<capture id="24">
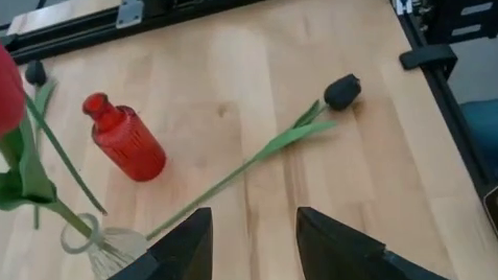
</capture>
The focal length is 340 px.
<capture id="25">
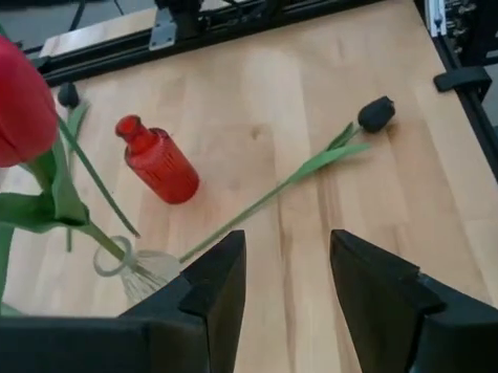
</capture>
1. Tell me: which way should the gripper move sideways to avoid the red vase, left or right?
Right.
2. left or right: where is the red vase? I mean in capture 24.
Left.
